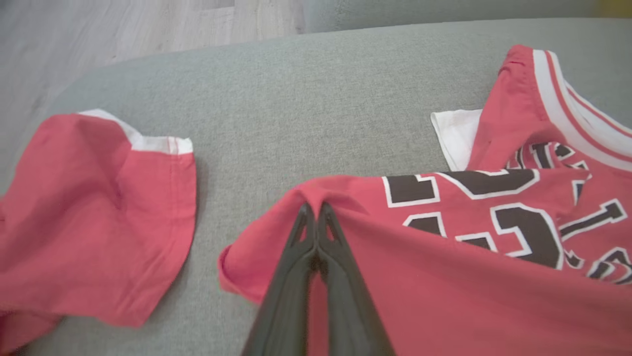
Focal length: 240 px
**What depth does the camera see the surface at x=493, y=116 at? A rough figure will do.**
Roughly 18 cm.

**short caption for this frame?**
Gripper over red clothing

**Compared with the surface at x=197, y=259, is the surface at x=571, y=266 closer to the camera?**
Yes.

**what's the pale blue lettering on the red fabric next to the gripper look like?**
It's black with white outlines, not pale blue

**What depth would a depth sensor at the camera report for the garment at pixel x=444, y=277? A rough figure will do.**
Roughly 12 cm.

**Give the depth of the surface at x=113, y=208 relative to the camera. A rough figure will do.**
Roughly 16 cm.

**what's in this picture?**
A dark gripper reaches toward rumpled red fabric with white trim, some of it printed with black-and-white lettering, on a grey-green cushioned surface.

